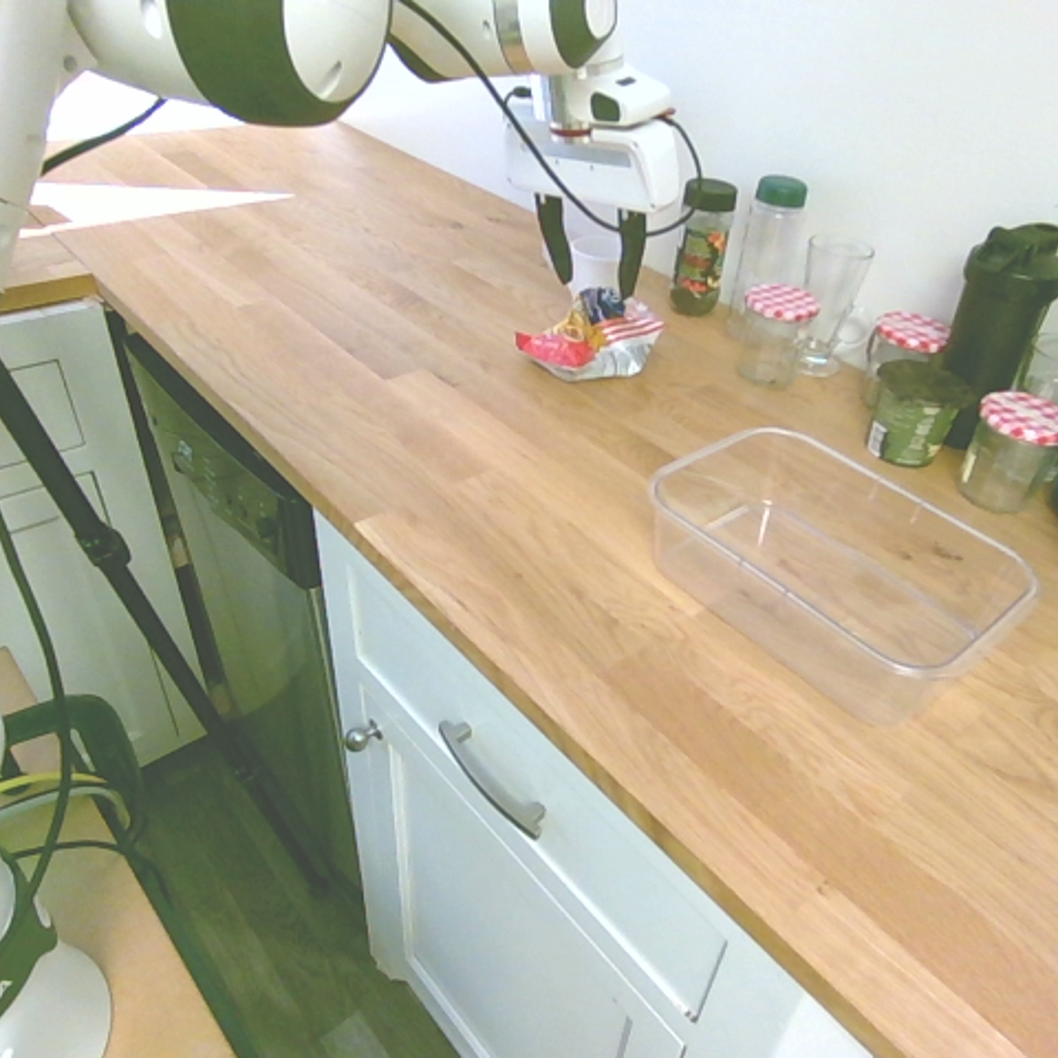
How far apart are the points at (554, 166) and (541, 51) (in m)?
0.18
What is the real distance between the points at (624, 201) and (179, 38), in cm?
53.9
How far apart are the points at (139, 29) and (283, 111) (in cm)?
5.5
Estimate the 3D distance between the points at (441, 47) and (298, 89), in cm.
40.1
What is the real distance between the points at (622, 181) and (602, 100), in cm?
7.4
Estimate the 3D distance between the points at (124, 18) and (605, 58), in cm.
51.5
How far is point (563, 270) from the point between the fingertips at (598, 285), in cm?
4.4
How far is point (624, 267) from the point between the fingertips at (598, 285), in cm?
5.9
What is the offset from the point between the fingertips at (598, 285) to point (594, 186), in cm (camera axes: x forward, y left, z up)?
-9.2, 0.4, 7.0
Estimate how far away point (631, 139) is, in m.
0.76
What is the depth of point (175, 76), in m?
0.34
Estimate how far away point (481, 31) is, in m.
0.66
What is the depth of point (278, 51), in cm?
32.2
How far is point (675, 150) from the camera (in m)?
0.78
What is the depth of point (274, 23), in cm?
31.4
